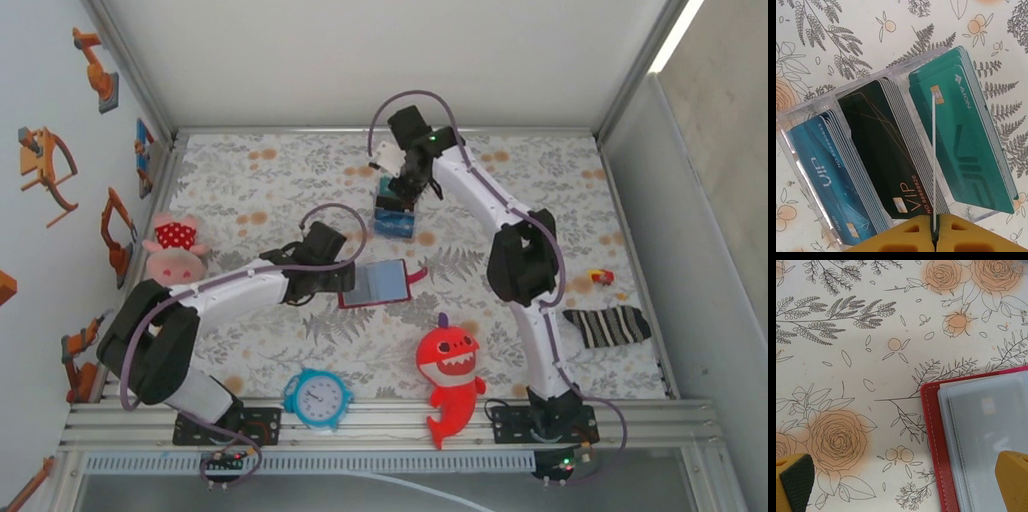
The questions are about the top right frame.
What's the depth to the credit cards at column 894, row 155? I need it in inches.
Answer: 5.9
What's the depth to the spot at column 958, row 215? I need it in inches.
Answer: 8.3
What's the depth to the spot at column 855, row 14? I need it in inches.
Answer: 7.7
